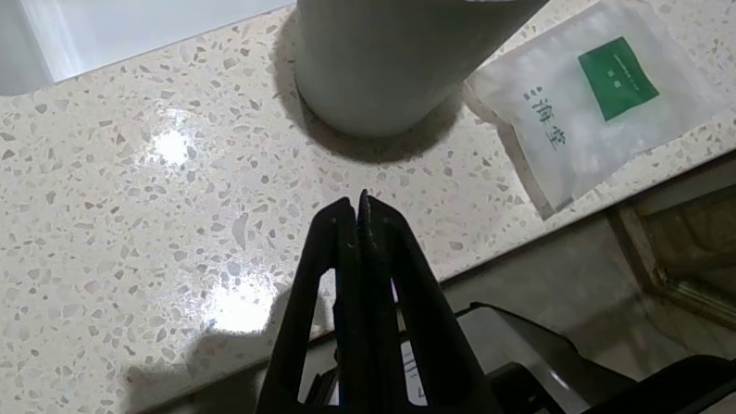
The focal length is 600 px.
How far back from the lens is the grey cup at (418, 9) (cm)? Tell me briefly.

14.5 cm, roughly.

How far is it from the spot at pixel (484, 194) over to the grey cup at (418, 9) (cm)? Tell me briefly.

~11.8 cm

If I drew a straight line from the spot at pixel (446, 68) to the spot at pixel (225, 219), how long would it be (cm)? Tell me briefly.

9.8 cm or so.

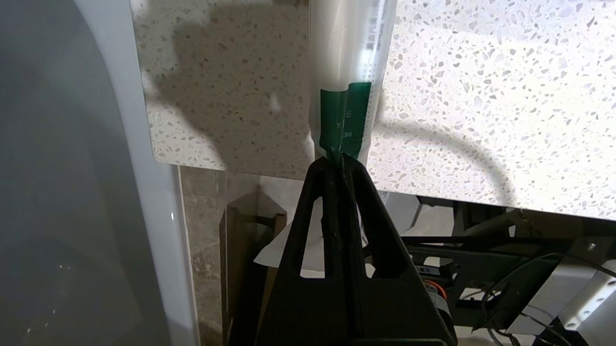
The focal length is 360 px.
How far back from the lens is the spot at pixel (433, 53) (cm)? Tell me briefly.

22.0 cm, roughly.

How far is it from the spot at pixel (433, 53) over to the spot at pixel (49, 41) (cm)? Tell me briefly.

~94.3 cm

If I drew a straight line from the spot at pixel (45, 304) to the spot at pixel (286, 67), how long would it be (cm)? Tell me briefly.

170.5 cm or so.

